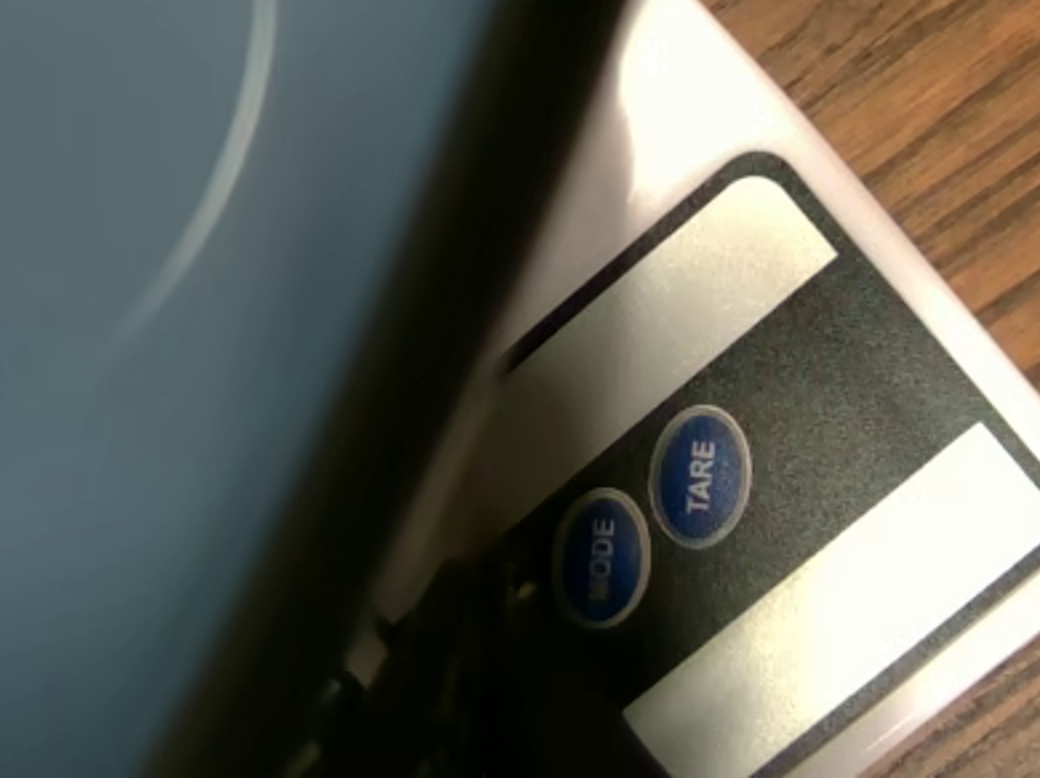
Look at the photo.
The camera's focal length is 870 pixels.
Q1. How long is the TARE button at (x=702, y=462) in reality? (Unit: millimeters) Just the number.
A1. 16

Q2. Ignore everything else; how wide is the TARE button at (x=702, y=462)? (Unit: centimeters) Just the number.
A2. 1.1

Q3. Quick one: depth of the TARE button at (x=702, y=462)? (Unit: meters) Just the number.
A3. 0.095

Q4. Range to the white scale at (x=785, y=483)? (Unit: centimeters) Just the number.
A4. 9.4

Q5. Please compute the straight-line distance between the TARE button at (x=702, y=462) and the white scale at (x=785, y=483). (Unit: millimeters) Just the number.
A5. 9

